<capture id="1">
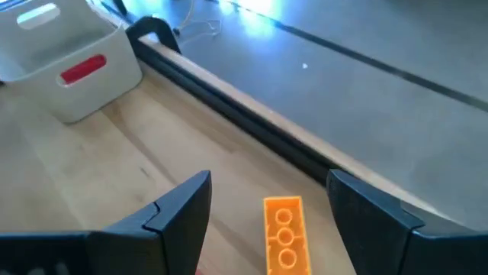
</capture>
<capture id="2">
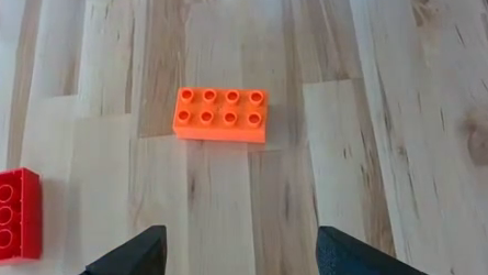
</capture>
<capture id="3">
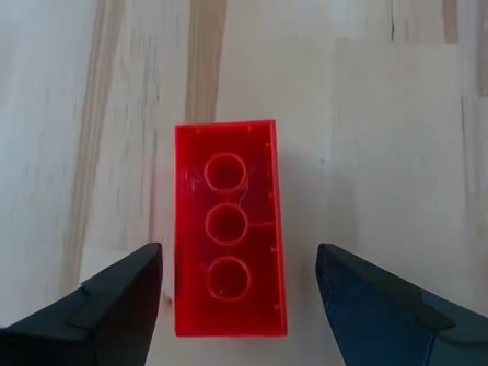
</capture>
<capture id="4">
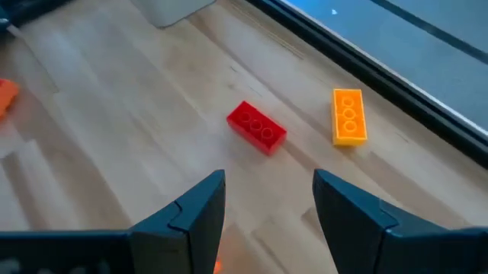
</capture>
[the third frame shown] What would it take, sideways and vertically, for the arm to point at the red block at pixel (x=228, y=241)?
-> 0.6 centimetres left, 0.8 centimetres up.
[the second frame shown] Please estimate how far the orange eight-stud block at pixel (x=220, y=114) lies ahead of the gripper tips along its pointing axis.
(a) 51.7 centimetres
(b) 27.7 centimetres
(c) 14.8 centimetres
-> (c)
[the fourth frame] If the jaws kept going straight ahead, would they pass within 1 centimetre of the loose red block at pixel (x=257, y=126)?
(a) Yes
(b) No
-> (b)
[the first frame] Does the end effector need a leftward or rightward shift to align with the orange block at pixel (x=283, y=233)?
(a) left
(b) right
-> (b)
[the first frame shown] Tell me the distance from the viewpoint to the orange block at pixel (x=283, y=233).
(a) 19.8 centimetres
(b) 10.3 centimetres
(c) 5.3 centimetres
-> (a)
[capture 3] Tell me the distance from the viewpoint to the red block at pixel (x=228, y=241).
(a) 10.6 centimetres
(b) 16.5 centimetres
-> (a)
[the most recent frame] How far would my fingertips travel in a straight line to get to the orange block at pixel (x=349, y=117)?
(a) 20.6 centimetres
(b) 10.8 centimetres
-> (a)
